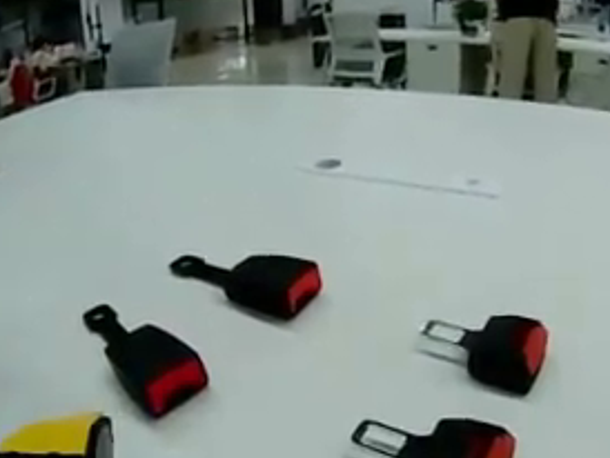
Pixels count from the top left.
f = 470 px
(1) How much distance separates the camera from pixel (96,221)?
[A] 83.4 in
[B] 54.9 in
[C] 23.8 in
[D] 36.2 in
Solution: [C]
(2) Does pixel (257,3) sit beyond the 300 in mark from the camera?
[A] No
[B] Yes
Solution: [A]
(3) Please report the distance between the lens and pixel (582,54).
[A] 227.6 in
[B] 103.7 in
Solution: [B]
